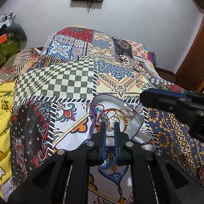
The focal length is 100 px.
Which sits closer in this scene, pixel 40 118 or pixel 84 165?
pixel 84 165

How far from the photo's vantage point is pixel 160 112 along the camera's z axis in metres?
0.218

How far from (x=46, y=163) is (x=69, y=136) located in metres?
0.091

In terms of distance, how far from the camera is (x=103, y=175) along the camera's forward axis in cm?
11.0

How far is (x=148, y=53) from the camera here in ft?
2.132

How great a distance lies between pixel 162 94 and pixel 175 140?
0.610 feet

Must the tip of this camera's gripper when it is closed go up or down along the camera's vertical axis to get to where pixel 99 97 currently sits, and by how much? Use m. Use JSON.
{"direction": "up", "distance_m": 0.041}

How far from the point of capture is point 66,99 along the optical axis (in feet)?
0.633

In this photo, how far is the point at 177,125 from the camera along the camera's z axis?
20.3cm

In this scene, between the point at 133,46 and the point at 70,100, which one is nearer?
the point at 70,100

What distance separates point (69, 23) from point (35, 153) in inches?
55.62

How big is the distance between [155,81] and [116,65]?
6.12 inches

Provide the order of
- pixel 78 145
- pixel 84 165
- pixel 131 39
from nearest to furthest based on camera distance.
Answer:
pixel 84 165, pixel 78 145, pixel 131 39

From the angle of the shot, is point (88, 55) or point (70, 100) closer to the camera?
point (70, 100)

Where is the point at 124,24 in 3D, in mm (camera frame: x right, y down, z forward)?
(287, -1082, 996)

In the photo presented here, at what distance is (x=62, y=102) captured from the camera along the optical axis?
0.610ft

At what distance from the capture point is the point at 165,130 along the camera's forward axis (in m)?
0.191

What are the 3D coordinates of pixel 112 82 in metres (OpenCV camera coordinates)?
(0.026, -0.047, 0.224)

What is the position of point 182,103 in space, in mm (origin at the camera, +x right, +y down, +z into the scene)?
(62, 2, 56)

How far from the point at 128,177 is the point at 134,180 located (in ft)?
0.333

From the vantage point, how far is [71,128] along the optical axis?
15.2 cm

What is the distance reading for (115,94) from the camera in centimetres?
21.4

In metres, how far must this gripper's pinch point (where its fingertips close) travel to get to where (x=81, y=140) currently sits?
0.056

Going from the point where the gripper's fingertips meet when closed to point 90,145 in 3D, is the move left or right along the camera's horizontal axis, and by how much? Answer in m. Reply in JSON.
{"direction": "left", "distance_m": 0.022}

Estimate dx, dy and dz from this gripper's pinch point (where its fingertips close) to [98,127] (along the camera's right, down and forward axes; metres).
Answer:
(-0.018, 0.005, 0.012)

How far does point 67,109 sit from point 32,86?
139 millimetres

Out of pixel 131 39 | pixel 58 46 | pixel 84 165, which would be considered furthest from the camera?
pixel 131 39
